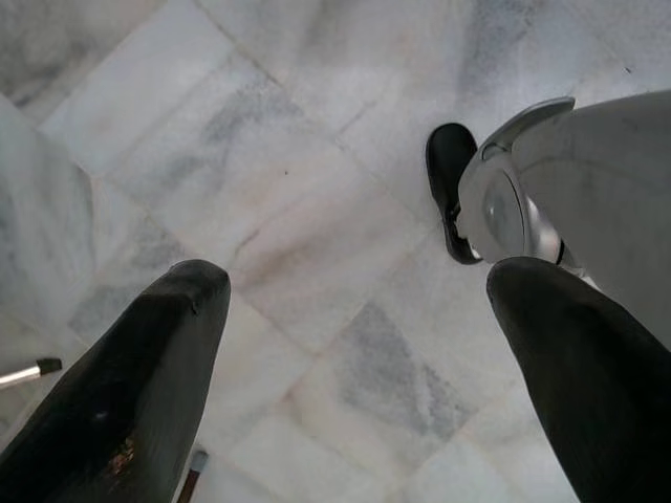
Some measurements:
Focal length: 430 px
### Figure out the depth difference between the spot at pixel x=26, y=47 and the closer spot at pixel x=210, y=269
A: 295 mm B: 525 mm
B

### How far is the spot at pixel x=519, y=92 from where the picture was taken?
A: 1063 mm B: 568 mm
B

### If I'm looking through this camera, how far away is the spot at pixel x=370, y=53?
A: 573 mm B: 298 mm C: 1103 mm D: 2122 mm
A

